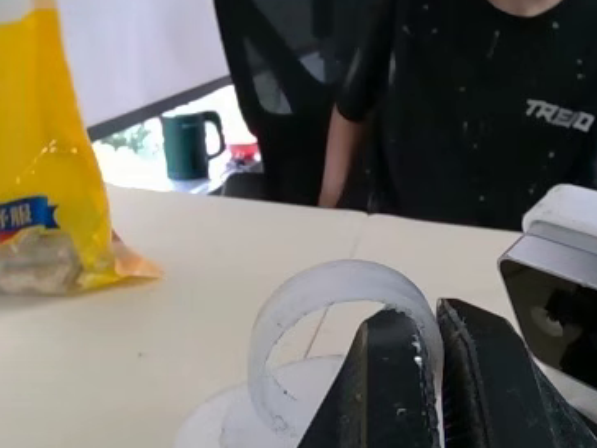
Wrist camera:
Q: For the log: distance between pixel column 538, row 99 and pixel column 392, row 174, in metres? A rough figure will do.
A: 0.23 m
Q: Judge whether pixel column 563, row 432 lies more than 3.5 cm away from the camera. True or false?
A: true
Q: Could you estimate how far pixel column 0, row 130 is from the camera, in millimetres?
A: 460 mm
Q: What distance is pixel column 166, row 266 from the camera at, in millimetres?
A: 579 mm
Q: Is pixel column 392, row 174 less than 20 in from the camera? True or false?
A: false
